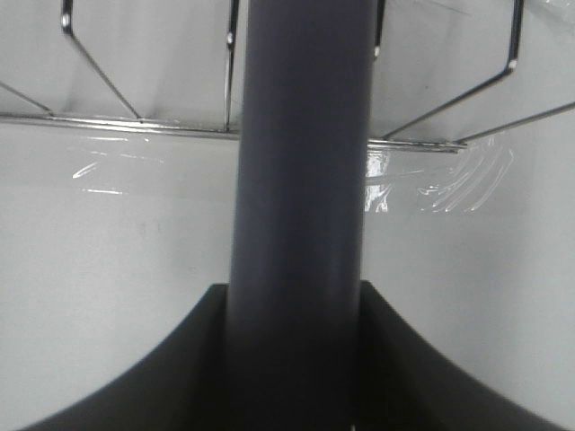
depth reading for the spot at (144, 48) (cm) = 20.7
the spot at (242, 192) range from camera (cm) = 10.1
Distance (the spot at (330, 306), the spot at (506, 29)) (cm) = 19.8
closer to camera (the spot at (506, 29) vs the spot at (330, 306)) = spot at (330, 306)
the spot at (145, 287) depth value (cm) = 21.1
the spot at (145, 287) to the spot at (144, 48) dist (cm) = 11.1
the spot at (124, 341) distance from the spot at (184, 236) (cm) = 5.6
